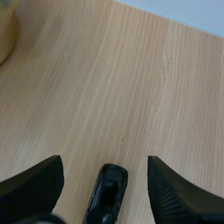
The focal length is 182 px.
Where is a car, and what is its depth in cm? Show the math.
Pixel: (107, 191)
Endpoints: (92, 192), (121, 201)
Size in pixels = √((121 - 92)² + (201 - 192)²) = 30 px
Actual size ≈ 2.7 cm
Distance from the camera = focal length · actual size / size in pixels = 182 · 2.7 / 30 = 16.4 cm
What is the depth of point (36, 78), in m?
0.198
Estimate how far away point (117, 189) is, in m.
0.154
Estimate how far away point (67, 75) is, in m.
0.205
